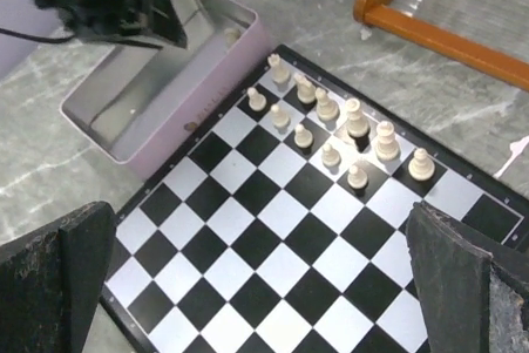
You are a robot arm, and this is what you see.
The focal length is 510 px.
Forward distance along the gripper's axis, fingertips to the white pawn at column 385, row 144? Reply in plain English. -> Projected onto the approach axis, the distance from the fingertips to the white pawn at column 385, row 144 comes to 186 mm.
Forward distance along the gripper's axis, fingertips to the board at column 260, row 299? Reply in plain English. -> Projected onto the approach axis, the distance from the fingertips to the board comes to 85 mm.
side-to-side offset of the white pawn at column 385, row 144 from fingertips
Reply in plain English. -> In the left-right direction, the white pawn at column 385, row 144 is displaced from the claw by 90 mm to the right.
